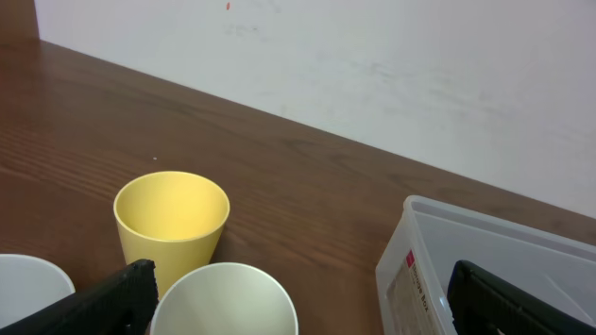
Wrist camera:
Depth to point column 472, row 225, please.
12.2 inches, roughly.
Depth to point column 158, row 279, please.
8.8 inches, roughly.
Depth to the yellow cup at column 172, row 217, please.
10.7 inches, roughly.
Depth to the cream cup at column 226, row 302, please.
8.1 inches, roughly.
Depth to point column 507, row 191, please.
24.7 inches, roughly.
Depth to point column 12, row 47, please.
21.9 inches, roughly.
